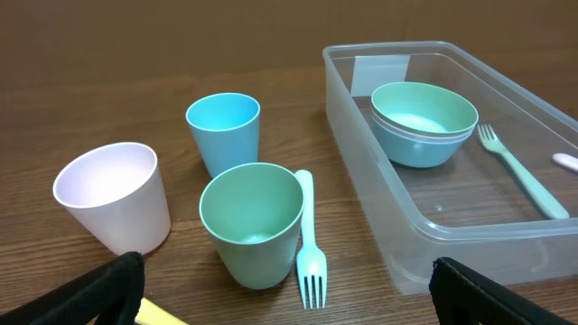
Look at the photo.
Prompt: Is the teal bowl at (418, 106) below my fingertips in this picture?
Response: No

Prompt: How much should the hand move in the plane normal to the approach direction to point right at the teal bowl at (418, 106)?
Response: Right 17.4 centimetres and down 3.4 centimetres

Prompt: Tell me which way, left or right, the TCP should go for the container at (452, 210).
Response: Right

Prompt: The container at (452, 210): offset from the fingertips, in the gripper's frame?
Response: Right 17.1 centimetres, down 10.7 centimetres and forward 18.3 centimetres

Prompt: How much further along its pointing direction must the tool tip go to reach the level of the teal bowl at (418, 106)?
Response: 32.1 centimetres

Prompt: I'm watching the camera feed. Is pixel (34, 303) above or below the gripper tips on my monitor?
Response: Below

